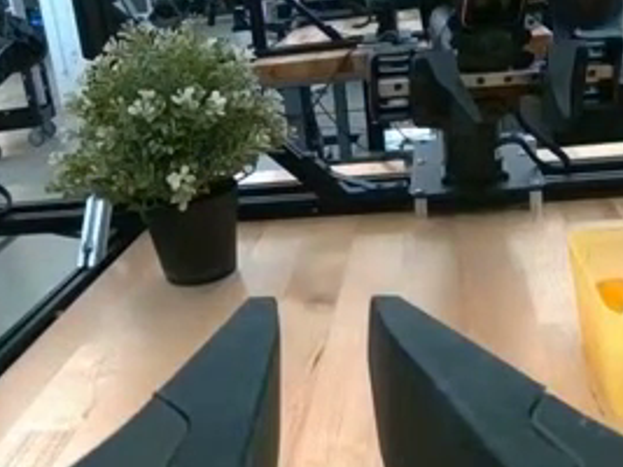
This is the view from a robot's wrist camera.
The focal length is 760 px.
How far apart, point to point, are the point at <199, 311> and the point at <269, 358>?
A: 0.253 m
B: 0.513 m
C: 2.110 m
D: 1.040 m
B
If I drew a straight line from the point at <479, 339> to the point at <183, 286>, how long would it be?
A: 0.404 m
B: 0.265 m
B
What's the z-distance of the point at <199, 311> from the camera?
A: 0.589 m
B: 1.288 m
A
Answer this for the image: the point at <479, 339> closer to the camera than the point at <313, 54>?
A: Yes
B: No
A
how far away is the point at <183, 286> from the camera in this shot
A: 0.649 m
B: 1.046 m
A
